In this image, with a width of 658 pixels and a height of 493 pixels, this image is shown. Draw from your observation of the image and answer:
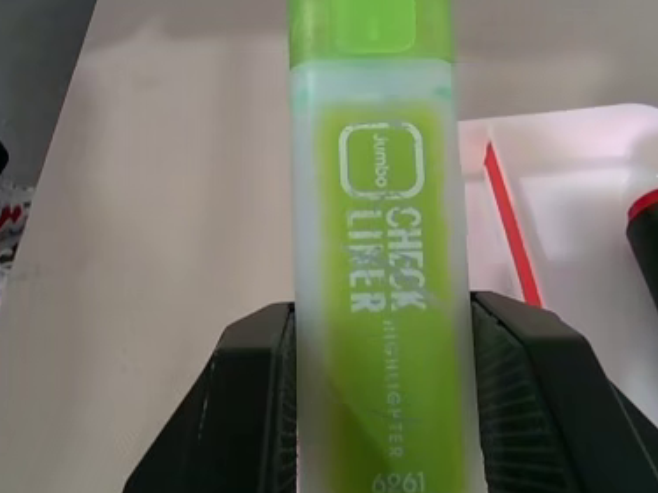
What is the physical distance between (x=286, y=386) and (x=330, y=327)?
0.012 meters

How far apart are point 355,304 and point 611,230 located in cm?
11.6

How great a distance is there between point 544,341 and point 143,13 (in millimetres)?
214

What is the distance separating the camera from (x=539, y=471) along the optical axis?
67 millimetres

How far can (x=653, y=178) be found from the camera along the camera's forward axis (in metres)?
0.187

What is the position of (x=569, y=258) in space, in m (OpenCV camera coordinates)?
(0.061, 0.003, 0.176)

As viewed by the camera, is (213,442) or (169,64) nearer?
(213,442)

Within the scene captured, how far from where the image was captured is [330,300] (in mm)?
90

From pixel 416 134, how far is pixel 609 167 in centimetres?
11.5

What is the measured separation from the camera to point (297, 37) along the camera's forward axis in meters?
0.099

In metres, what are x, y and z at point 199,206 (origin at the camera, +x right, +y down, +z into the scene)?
(-0.035, -0.011, 0.190)

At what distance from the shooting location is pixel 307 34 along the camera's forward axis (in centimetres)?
9.7

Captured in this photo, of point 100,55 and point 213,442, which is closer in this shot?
point 213,442

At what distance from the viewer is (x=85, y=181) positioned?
0.200 metres

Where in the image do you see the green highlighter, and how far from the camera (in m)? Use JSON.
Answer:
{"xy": [385, 334], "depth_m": 0.088}

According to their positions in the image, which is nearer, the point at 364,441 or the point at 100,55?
the point at 364,441

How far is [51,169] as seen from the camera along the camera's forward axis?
0.671 ft

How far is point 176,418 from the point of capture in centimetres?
6.9
